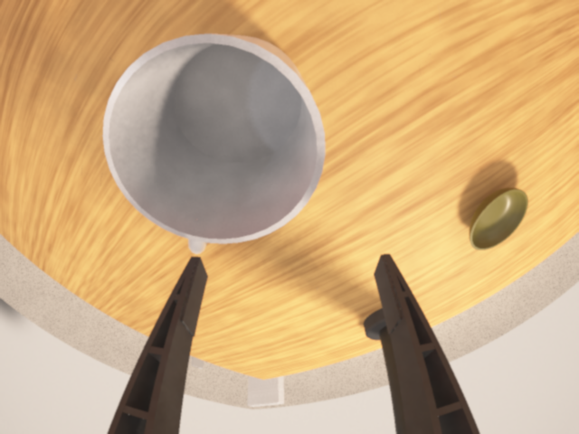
> I'd like the distance from the camera to the mug at pixel <214, 138>. Give it in millimeters. Just the number.
162
> Estimate depth: the bowl at pixel <498, 218>. Give it in millimeters. Just the number.
219
> Work out how far the surface at <206, 345> is from the camera's viewpoint. Give it in millimeters. Just the number.
398
> Which is closest to the camera between the surface at <347, 263> and the surface at <426, 284>?
surface at <347, 263>
> How far is the surface at <206, 345> away from the surface at <517, 242>? Give it in millimeters. Just the number.
524
